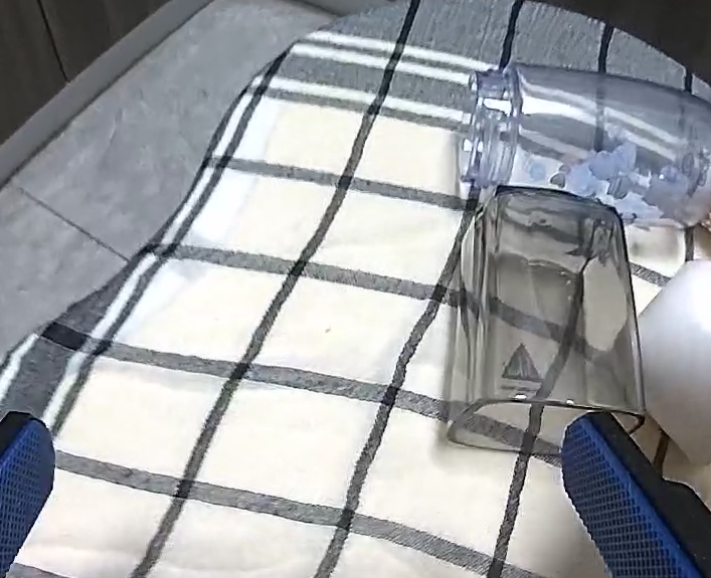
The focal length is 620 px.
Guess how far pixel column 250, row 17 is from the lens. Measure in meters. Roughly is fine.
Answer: 1.08 m
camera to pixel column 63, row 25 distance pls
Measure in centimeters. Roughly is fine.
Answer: 77 cm
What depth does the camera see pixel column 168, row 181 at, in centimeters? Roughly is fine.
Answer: 89 cm
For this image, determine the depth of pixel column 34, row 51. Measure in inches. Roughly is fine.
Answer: 29 in
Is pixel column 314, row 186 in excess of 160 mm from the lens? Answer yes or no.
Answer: Yes
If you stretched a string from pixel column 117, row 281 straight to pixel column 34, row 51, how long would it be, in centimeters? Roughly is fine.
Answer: 69 cm
